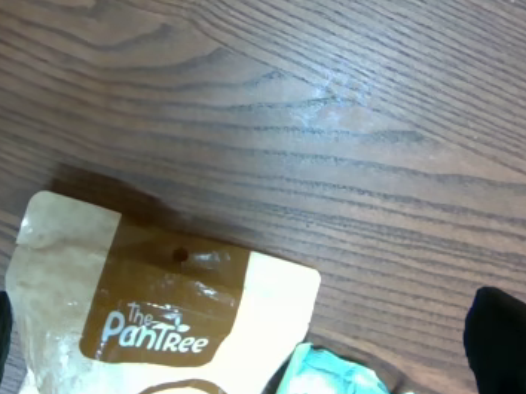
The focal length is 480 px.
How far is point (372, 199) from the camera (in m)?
0.26
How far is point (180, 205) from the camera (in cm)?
25.6
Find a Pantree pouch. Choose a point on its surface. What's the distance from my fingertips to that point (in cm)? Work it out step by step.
Where the fingertips would meet: at (227, 308), depth ≈ 9.5 cm
Pantree pouch: at (162, 314), depth ≈ 22.8 cm
Forward = object depth − fingertip depth = 22.8 − 9.5 = 13.3 cm
Right of the fingertips ≈ -3.2 cm
Down from the fingertips ≈ 5.0 cm
Straight-line distance = √(forward² + right² + down²) = √(13.3² + (-3.2)² + 5.0²) = 14.6 cm
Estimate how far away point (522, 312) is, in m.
0.08
